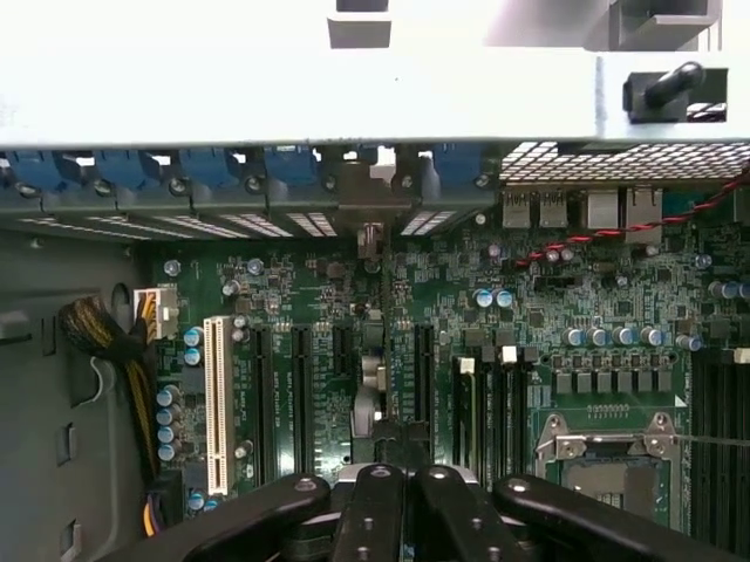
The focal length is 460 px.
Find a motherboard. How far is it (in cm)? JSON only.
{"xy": [551, 368], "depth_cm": 23.5}
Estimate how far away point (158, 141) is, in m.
0.083
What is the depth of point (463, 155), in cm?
11.1
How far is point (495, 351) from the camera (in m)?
0.223
